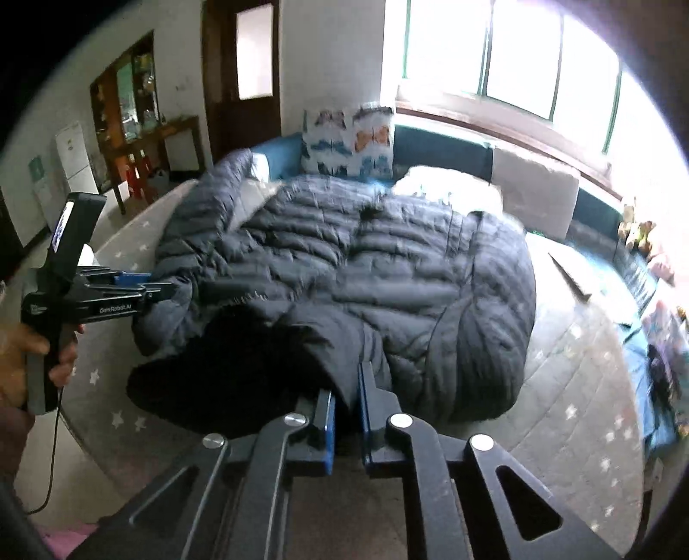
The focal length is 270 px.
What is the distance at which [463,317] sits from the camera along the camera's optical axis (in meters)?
0.234

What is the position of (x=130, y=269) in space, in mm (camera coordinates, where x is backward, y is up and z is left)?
(-407, 59, 443)

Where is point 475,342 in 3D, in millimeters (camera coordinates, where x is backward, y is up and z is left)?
(-213, -40, -115)

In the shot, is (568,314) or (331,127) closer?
(568,314)

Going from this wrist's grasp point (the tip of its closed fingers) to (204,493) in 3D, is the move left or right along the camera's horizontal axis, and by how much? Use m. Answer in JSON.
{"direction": "left", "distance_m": 0.037}

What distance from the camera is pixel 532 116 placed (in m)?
1.399

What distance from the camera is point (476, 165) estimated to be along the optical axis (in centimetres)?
134.7

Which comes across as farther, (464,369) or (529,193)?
(529,193)

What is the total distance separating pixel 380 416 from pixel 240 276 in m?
0.260

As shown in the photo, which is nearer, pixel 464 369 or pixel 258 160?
pixel 464 369

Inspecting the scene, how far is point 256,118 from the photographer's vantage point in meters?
1.844

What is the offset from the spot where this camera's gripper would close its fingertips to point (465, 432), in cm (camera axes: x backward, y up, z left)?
(-10.6, -10.8, -12.7)

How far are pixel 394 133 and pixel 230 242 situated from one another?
1.513 m

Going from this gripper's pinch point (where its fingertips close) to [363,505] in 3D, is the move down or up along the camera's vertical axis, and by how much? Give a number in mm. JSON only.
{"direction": "down", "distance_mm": 153}

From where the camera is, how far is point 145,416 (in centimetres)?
22.5

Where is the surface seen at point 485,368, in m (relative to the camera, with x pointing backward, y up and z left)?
(-0.198, -0.060, -0.120)

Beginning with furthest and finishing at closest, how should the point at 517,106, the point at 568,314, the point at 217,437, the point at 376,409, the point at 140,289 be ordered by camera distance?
1. the point at 517,106
2. the point at 568,314
3. the point at 140,289
4. the point at 376,409
5. the point at 217,437

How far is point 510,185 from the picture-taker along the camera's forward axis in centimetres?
127.0

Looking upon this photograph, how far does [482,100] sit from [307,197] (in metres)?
2.123

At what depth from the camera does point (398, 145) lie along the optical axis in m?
1.455

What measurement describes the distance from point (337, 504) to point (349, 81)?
2.020 m

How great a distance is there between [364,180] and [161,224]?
1217 millimetres

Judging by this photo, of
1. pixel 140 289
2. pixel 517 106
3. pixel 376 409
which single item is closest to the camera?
pixel 376 409

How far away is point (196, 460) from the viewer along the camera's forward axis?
57mm

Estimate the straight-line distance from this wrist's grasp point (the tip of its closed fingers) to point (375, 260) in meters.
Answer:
0.248

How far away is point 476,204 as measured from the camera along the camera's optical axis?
1.133m

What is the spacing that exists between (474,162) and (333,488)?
1735 millimetres
